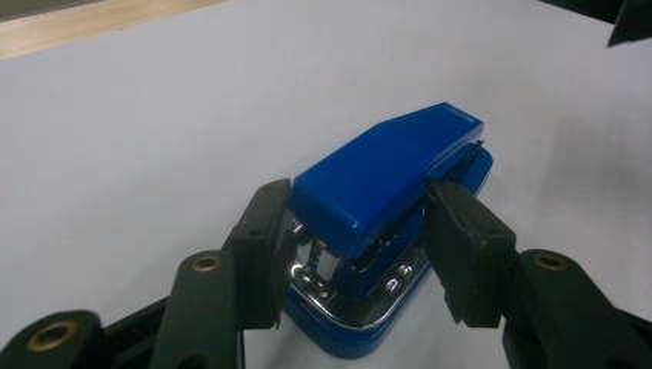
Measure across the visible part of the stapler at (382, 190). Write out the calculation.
Actual span ≈ 10.4 cm
Edge pixels: (298, 324), (437, 104)
Span in pixels = sqrt((437 - 298)^2 + (324 - 104)^2) = 260 px
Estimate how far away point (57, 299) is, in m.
0.12
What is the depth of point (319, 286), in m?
0.11
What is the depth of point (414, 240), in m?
0.13
